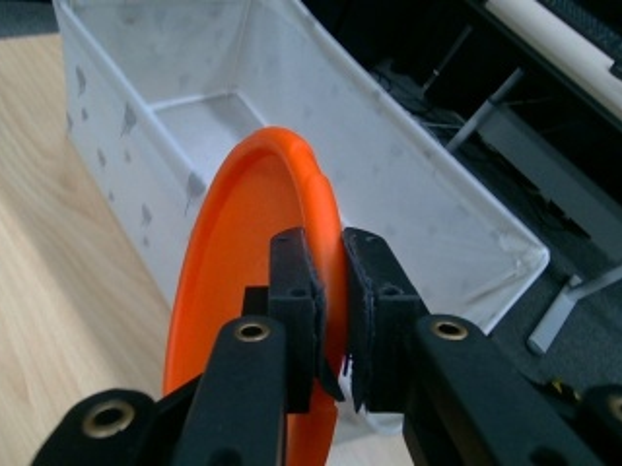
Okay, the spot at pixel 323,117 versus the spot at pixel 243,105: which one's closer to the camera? The spot at pixel 323,117.
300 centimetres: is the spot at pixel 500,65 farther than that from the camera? Nope.
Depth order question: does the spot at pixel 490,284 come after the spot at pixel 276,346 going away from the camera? Yep.
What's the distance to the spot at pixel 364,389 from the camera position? 8.0 centimetres.
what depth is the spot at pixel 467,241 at 48.2 centimetres.
